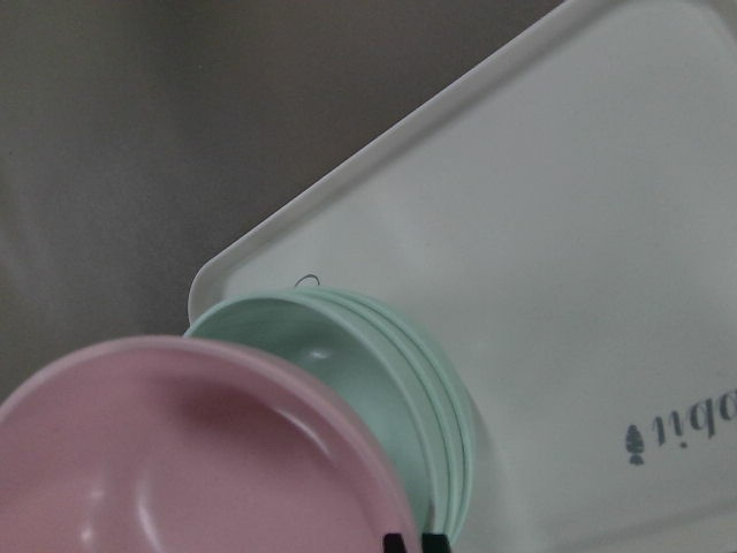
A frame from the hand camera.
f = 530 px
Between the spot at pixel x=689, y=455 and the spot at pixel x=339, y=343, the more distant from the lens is the spot at pixel x=339, y=343.
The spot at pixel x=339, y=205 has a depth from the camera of 0.283 meters.
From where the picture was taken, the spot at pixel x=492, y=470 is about 0.256 meters away.
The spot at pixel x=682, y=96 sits 0.210 meters from the camera.
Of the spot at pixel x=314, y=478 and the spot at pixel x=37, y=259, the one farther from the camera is the spot at pixel x=37, y=259.
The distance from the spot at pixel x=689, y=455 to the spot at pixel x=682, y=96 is 0.145 meters.
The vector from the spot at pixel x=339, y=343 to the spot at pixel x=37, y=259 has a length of 0.280 meters.
